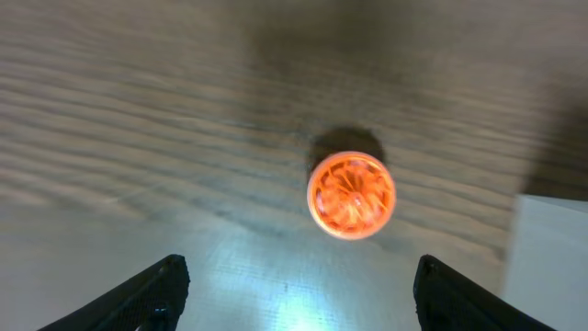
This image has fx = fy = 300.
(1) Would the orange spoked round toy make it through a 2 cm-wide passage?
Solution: No
